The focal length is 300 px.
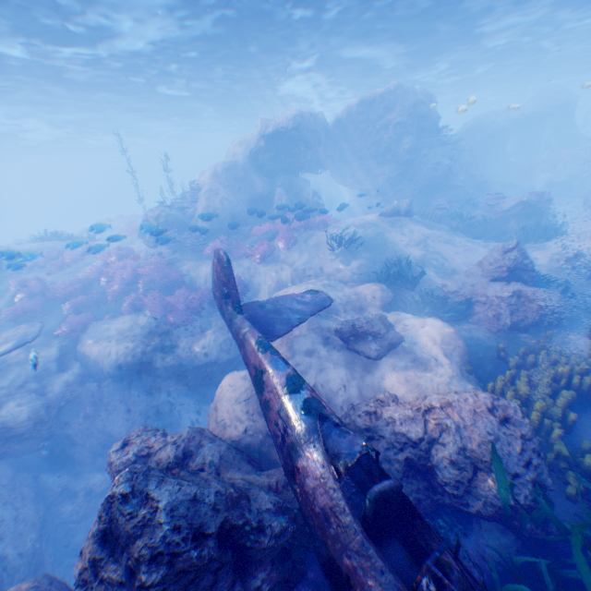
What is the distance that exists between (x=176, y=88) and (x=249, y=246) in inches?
740

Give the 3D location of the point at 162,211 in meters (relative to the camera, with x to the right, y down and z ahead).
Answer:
(-7.94, -4.98, 17.59)

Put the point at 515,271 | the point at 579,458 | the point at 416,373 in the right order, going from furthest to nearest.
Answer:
the point at 515,271 → the point at 416,373 → the point at 579,458

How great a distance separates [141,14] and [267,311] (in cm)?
1647

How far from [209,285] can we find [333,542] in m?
12.9

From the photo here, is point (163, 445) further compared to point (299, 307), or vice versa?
point (299, 307)

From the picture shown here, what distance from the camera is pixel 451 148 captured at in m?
21.8

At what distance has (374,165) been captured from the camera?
73.1 feet

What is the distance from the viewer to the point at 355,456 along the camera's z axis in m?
3.43

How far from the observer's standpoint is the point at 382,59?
23.7m

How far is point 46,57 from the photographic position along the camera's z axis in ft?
55.8

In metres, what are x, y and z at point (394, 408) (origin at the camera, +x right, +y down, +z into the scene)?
(1.71, 1.95, 5.09)

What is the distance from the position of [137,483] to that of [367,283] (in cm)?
995

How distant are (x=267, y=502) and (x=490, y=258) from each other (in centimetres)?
1014

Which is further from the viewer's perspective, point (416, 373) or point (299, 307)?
point (299, 307)

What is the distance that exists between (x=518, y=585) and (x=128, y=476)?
452 centimetres

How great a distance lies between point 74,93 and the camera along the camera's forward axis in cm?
2339

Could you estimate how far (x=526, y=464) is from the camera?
4250 mm

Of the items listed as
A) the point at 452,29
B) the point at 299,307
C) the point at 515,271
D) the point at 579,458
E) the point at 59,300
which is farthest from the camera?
the point at 452,29

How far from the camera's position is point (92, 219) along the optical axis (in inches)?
2793

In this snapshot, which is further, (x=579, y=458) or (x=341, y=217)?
(x=341, y=217)

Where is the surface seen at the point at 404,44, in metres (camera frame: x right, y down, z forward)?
(7.84, -17.96, 21.17)

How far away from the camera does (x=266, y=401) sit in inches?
198
